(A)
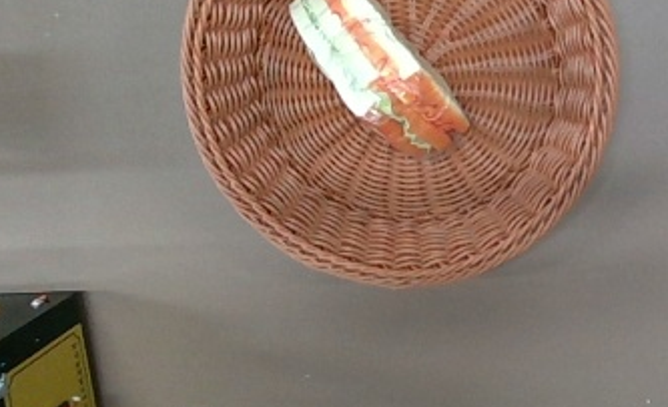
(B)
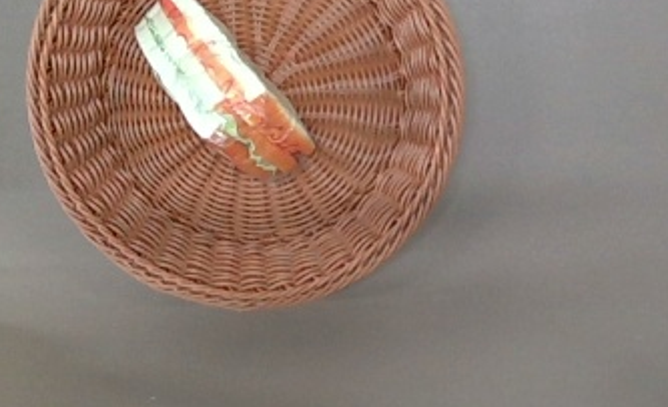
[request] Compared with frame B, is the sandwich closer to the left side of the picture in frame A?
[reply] no
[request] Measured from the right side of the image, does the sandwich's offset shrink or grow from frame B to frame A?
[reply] shrink
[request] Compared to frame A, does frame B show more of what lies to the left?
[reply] no
